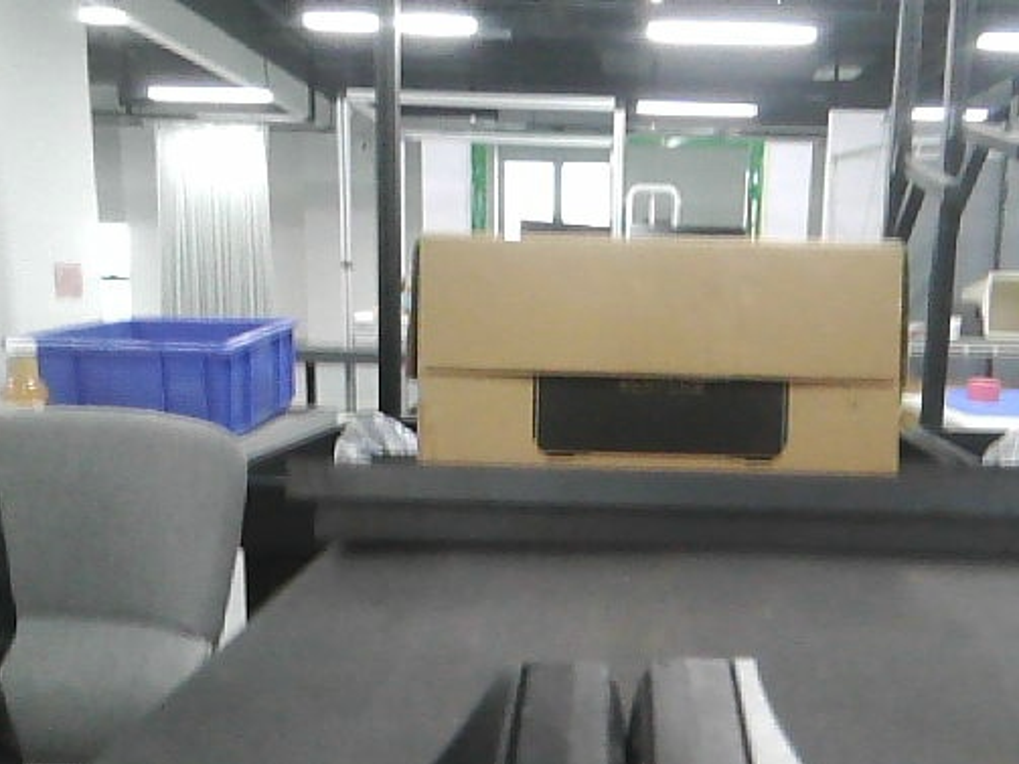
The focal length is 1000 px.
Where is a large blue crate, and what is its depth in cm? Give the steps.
Position in the image: (219, 369)
Edges: (43, 375), (292, 375)
Apparent size = 292 - 43 = 249 px
Real size ≈ 34.2 cm
Distance = focal length * real size / apparent size = 1000 * 34.2 / 249 = 137.3 cm
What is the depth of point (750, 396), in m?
0.905
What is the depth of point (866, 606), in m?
0.783
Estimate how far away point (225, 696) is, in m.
0.608
